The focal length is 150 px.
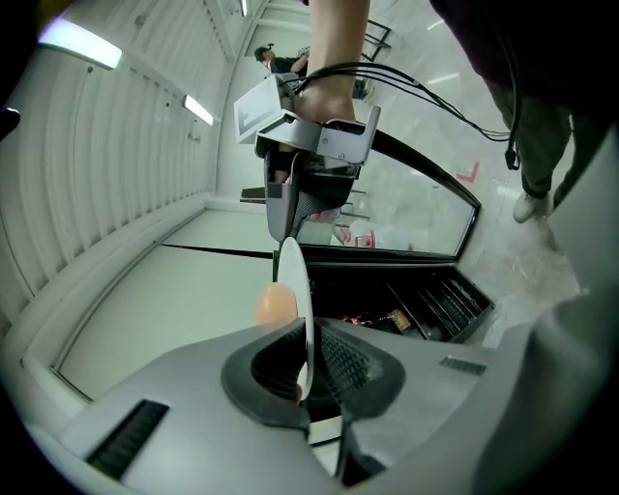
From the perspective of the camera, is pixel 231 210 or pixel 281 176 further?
pixel 231 210

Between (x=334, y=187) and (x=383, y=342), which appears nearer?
(x=383, y=342)

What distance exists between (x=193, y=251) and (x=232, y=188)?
9.205ft

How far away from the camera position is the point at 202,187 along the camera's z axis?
3.105m

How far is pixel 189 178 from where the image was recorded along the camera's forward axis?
2.430m

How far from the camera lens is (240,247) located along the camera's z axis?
182.8 cm

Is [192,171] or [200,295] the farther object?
[192,171]

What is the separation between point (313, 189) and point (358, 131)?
8.6 centimetres

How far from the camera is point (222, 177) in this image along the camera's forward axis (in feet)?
11.332

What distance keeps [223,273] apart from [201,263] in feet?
1.080

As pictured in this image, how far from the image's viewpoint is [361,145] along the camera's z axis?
0.123 meters

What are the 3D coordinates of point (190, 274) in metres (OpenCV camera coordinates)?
(-1.166, 0.281, 1.179)

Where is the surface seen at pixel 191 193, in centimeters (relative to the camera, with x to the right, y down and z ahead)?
(-264.0, -115.0, 262.8)

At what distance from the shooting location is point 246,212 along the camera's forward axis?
330.8cm

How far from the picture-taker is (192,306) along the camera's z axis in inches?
34.57

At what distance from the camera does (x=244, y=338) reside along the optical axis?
0.068 metres

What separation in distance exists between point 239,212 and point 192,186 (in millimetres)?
1255

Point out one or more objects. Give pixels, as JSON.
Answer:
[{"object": "egg", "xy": [275, 304]}, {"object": "plate", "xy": [296, 288]}, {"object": "fridge shelves", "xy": [426, 304]}]
